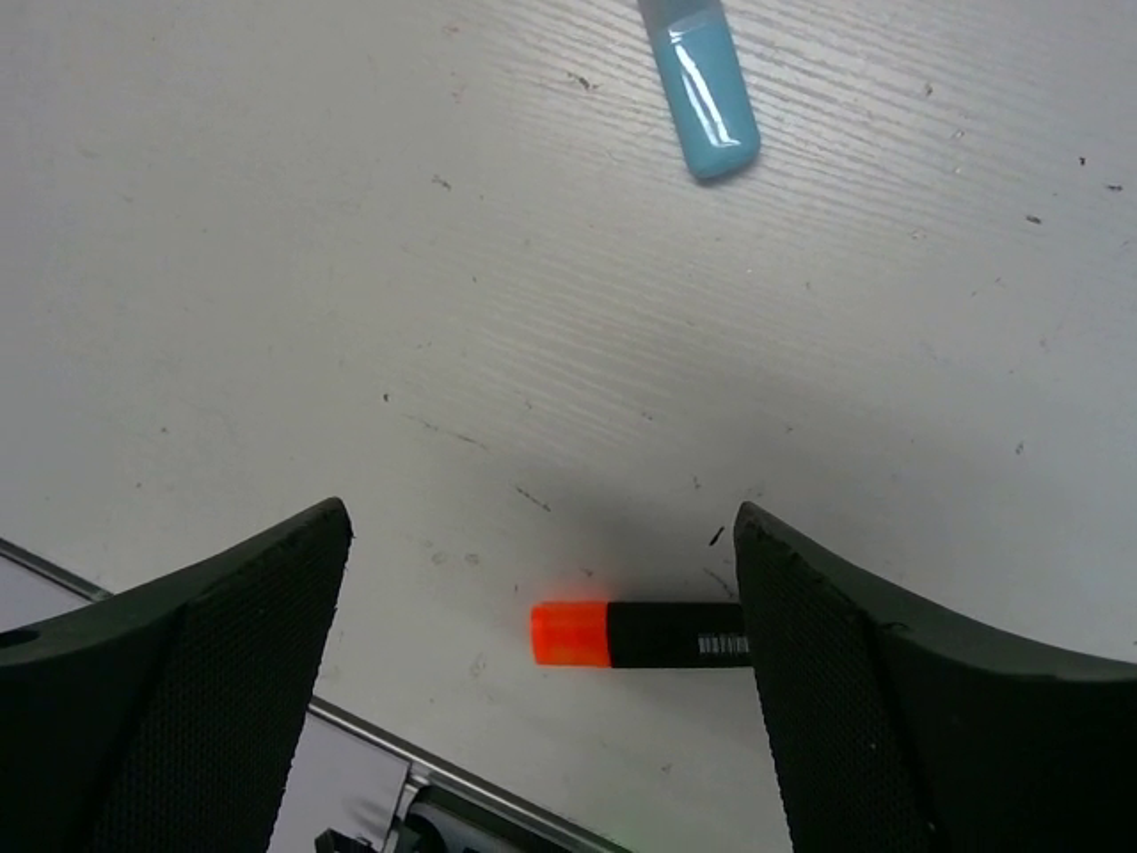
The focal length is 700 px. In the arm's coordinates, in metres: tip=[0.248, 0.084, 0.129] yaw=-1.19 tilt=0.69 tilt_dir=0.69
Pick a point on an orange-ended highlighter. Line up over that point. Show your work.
Orange-ended highlighter: pixel (629, 635)
Going straight down, the gripper lands at: (631, 410)
Offset right in the image ≈ 0.004 m
Offset up in the image ≈ -0.085 m
Image right, in the arm's axes = (cos(yaw), sin(yaw)) = (cos(-1.19), sin(-1.19)) = (0.372, -0.928)
Image up, in the arm's axes = (-sin(yaw), cos(yaw)) = (0.928, 0.372)
Move = offset right * image right + offset up * image up = 0.004 * (0.372, -0.928) + (-0.085) * (0.928, 0.372) = (-0.077, -0.035) m
New position = tip + move = (0.248, 0.084) + (-0.077, -0.035) = (0.171, 0.049) m
Distance to move = sqrt((-0.077)^2 + (-0.035)^2) = 0.085 m
Already lined up (within 0.02 m)? 0.085 >= 0.02, so no
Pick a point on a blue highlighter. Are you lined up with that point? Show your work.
Blue highlighter: pixel (693, 45)
Going straight down, the gripper lands at: (631, 410)
Offset right in the image ≈ 0.019 m
Offset up in the image ≈ 0.118 m
Image right, in the arm's axes = (cos(yaw), sin(yaw)) = (cos(-1.19), sin(-1.19)) = (0.372, -0.928)
Image up, in the arm's axes = (-sin(yaw), cos(yaw)) = (0.928, 0.372)
Move = offset right * image right + offset up * image up = 0.019 * (0.372, -0.928) + 0.118 * (0.928, 0.372) = (0.117, 0.026) m
New position = tip + move = (0.248, 0.084) + (0.117, 0.026) = (0.365, 0.110) m
Distance to move = sqrt(0.117^2 + 0.026^2) = 0.120 m
Lined up (within 0.02 m)? 0.120 >= 0.02, so no
